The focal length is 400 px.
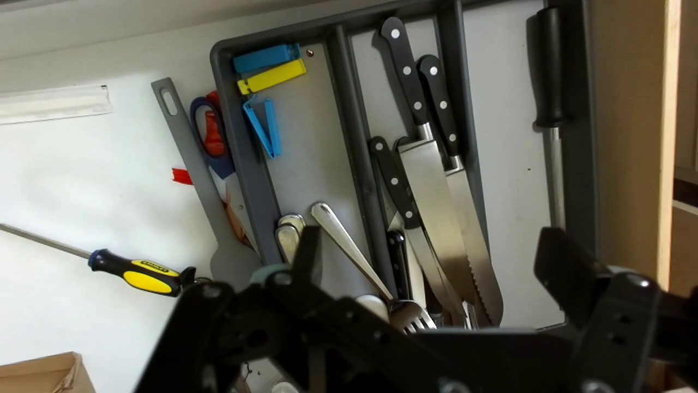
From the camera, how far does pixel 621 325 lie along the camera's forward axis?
89 mm

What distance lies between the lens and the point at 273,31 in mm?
335

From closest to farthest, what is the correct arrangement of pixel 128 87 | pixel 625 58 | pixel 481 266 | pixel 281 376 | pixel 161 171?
pixel 625 58 → pixel 128 87 → pixel 161 171 → pixel 481 266 → pixel 281 376

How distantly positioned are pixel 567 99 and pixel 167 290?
1.462 feet

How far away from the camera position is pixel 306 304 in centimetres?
10.1

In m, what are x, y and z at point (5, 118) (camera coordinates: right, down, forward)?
(-0.331, -0.077, 0.383)

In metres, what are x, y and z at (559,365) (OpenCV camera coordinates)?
(0.044, 0.036, 0.085)

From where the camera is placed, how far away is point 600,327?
8.9cm

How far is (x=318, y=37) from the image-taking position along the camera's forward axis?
37.0cm

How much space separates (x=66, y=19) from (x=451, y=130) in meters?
0.349

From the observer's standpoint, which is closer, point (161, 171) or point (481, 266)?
point (161, 171)

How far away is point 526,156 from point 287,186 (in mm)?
255

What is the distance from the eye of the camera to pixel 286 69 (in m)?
0.372

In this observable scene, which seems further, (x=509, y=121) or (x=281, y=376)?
(x=281, y=376)

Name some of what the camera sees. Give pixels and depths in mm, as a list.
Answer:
- folded blue clip [262, 59]: 356 mm
- screwdriver [144, 272]: 413 mm
- grey spatula [190, 147]: 390 mm

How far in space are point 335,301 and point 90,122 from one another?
398 millimetres

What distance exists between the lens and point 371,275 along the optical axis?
434 millimetres

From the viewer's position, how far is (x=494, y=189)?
0.436m
